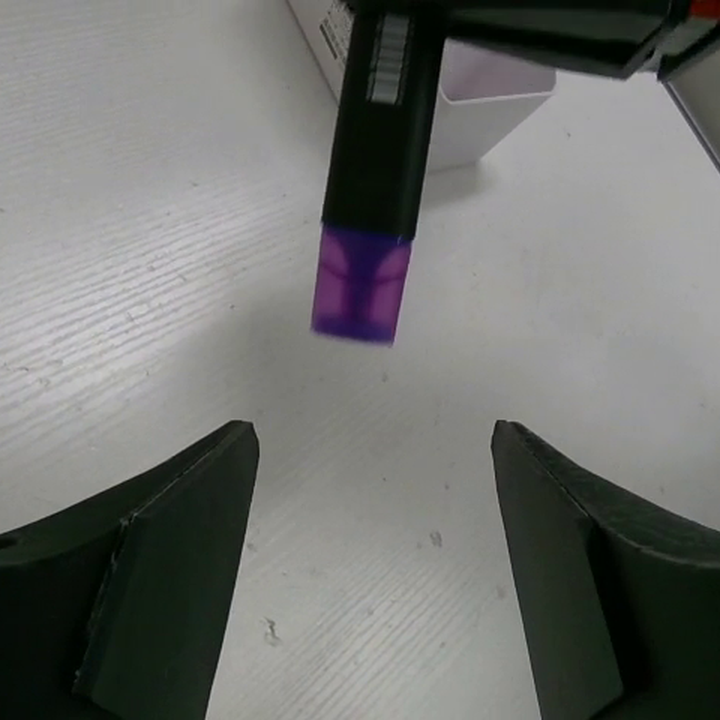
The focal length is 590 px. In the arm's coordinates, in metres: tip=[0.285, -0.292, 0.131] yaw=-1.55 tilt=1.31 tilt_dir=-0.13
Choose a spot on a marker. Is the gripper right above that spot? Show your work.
Marker: pixel (389, 90)
Going straight down, the gripper lands at: (247, 501)
Gap right in the picture ≈ -0.009 m (as if seen from straight overhead; perspective puts the point's pixel right of the landing spot)
Gap up in the picture ≈ 0.086 m
Picture right, in the arm's axes = (cos(yaw), sin(yaw)) = (cos(-1.55), sin(-1.55)) = (0.021, -1.000)
Picture up, in the arm's axes = (-sin(yaw), cos(yaw)) = (1.000, 0.021)
Move = gap right * picture right + gap up * picture up = -0.009 * (0.021, -1.000) + 0.086 * (1.000, 0.021) = (0.086, 0.011) m
Target = tip + move = (0.285, -0.292) + (0.086, 0.011) = (0.371, -0.281) m
Length of the move = sqrt(0.086^2 + 0.011^2) = 0.087 m
Lined up (within 0.02 m)? 0.087 >= 0.02, so no
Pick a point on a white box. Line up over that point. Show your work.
White box: pixel (473, 120)
Going straight down, the gripper lands at: (247, 501)
Gap right in the picture ≈ 0.086 m
Gap up in the picture ≈ 0.194 m
Picture right, in the arm's axes = (cos(yaw), sin(yaw)) = (cos(-1.55), sin(-1.55)) = (0.021, -1.000)
Picture up, in the arm's axes = (-sin(yaw), cos(yaw)) = (1.000, 0.021)
Move = gap right * picture right + gap up * picture up = 0.086 * (0.021, -1.000) + 0.194 * (1.000, 0.021) = (0.196, -0.082) m
Target = tip + move = (0.285, -0.292) + (0.196, -0.082) = (0.481, -0.374) m
Length of the move = sqrt(0.196^2 + (-0.082)^2) = 0.212 m
Lined up to begin with (within 0.02 m)? 0.212 >= 0.02, so no
